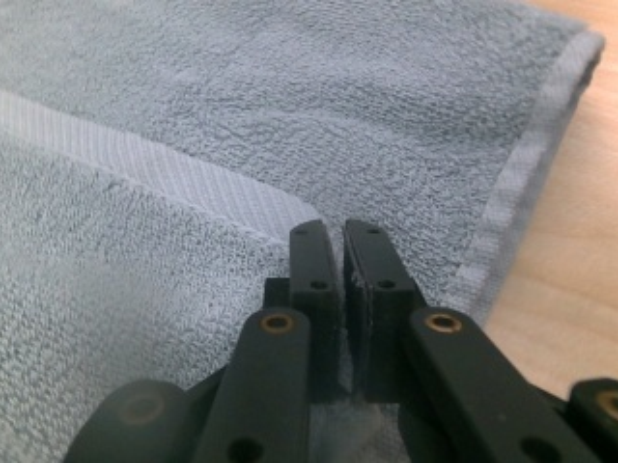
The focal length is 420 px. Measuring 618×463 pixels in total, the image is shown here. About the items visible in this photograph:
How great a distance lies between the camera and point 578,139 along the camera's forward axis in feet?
0.436

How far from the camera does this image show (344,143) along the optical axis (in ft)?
0.399

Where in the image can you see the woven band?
(128, 161)

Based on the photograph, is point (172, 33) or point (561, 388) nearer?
point (561, 388)

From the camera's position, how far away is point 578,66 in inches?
4.18

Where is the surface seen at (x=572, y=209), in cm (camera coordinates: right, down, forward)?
(7.5, -0.6, 12.1)

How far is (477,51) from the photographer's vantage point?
12.6 cm

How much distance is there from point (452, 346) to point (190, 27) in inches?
6.51

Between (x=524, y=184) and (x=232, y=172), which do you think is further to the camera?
(x=232, y=172)

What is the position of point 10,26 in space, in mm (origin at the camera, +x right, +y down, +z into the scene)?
(-139, -96, 189)

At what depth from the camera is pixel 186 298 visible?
99 mm

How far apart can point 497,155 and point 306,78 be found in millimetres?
70

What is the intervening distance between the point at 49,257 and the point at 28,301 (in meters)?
0.014

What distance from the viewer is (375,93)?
12.9cm

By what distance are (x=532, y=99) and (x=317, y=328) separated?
82 millimetres

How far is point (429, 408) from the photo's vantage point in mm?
65

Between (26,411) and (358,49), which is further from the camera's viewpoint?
(358,49)

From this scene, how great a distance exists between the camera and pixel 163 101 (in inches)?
6.13
